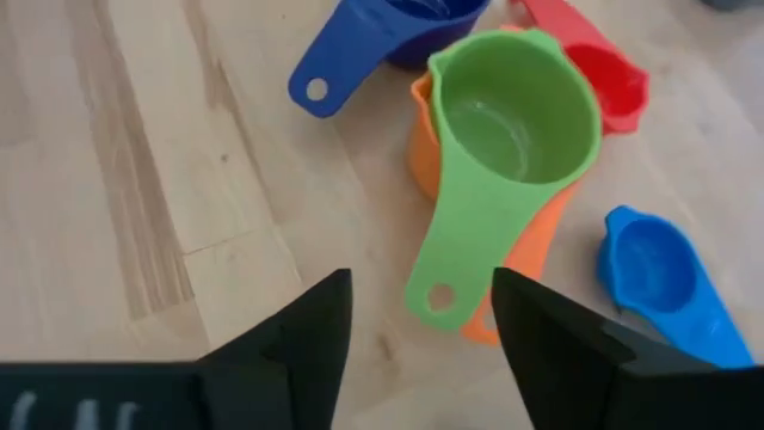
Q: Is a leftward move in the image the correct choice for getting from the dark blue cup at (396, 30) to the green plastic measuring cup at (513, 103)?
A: no
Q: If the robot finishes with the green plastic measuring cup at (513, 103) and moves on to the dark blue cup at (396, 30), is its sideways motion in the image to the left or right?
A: left
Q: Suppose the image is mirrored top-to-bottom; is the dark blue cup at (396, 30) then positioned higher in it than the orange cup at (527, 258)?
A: no
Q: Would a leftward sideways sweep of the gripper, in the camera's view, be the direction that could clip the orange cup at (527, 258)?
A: no
